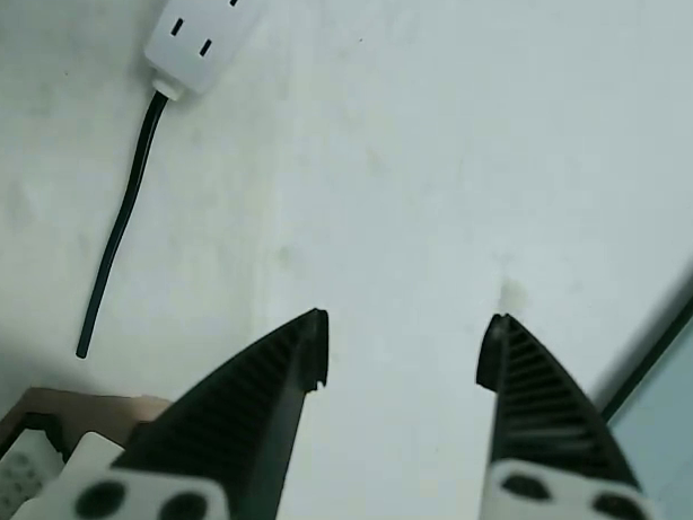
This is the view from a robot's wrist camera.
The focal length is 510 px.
- Estimate, in the real 3D scene, the distance from point 350,36 to point 326,255. In inches, please. Just the number.
= 3.9
- How far away does point 531,96 sit from the point where this was shot in inches? Just the number.
= 9.2
- Point 91,273 is how far from point 401,361 in inches? Just the number.
= 6.2
- Is point 326,255 out past 4 inches from the camera?
= Yes.
- Point 560,346 — depth in inches? Just the number.
= 10.8
- What's the z-distance of point 91,273 from the camera in inches? Just the number.
= 9.4
- Estimate the distance from the camera to point 401,361. In inches, please. Just the number.
= 10.6
